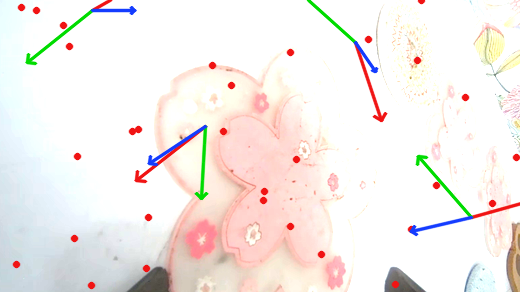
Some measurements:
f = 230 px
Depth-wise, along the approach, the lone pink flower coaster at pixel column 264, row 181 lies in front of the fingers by five centimetres.
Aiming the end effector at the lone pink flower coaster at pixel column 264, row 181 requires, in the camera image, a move up.
